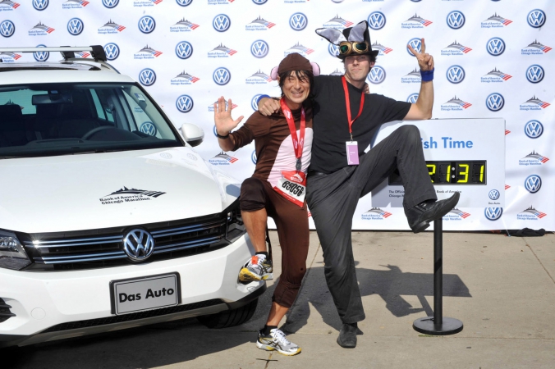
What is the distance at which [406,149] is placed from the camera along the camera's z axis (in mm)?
4281

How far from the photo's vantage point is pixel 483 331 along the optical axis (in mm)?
4664

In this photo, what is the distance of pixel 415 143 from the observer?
4.26 meters

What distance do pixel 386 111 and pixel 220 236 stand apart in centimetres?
144

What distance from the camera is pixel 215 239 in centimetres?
409

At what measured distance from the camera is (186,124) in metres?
5.34

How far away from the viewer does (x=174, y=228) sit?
394 centimetres

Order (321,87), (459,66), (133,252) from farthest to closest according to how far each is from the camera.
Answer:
(459,66)
(321,87)
(133,252)

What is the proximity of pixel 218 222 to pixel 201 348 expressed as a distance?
3.22 ft

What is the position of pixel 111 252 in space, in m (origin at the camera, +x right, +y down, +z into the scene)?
(-0.93, 0.38, 3.76)

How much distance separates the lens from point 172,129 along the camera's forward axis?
541 cm

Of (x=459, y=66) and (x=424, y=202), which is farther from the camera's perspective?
(x=459, y=66)

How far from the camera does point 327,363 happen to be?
421 cm

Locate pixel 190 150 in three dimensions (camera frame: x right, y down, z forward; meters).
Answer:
(-0.67, -0.26, 5.20)

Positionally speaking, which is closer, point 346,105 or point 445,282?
point 346,105

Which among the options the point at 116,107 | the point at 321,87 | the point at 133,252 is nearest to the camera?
the point at 133,252

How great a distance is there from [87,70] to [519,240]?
16.0 ft

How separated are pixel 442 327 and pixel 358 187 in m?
1.19

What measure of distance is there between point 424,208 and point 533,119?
3835 mm

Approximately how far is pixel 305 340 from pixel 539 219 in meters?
4.14

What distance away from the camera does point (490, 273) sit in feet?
20.2

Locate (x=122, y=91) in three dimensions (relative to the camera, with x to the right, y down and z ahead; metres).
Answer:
(-1.30, -0.78, 5.63)

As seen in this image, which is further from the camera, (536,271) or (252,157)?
(252,157)
